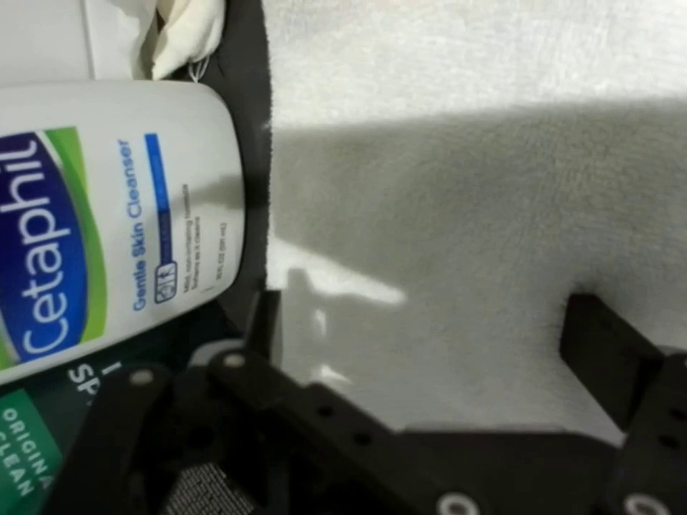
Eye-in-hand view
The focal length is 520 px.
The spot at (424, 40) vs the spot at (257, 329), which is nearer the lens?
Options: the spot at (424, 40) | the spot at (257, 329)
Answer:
the spot at (257, 329)
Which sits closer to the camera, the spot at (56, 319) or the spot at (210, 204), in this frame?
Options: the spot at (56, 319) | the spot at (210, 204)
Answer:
the spot at (56, 319)
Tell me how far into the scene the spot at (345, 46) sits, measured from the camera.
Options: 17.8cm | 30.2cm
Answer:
17.8cm
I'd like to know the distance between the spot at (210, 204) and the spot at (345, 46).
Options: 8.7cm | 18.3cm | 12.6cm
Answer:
8.7cm
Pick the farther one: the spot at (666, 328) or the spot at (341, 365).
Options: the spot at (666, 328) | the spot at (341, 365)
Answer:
the spot at (341, 365)
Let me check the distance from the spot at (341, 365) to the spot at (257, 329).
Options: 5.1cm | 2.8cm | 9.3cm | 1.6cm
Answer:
9.3cm
